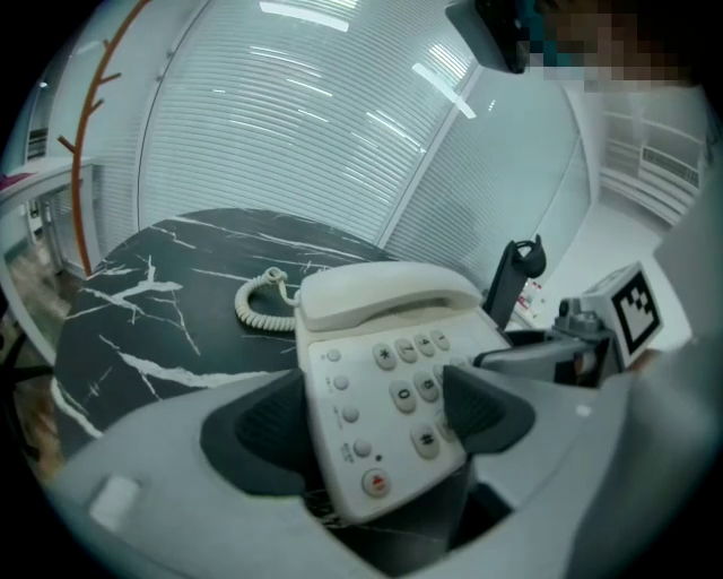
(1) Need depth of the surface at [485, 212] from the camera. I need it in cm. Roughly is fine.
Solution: roughly 88 cm
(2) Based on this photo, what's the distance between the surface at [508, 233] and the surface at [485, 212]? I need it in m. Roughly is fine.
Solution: roughly 0.39 m
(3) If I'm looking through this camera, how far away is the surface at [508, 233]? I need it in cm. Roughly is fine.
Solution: roughly 105 cm
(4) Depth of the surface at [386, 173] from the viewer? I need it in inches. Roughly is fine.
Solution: roughly 25 in
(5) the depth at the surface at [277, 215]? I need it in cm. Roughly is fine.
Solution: roughly 52 cm
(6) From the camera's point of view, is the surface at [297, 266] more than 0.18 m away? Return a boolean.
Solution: true
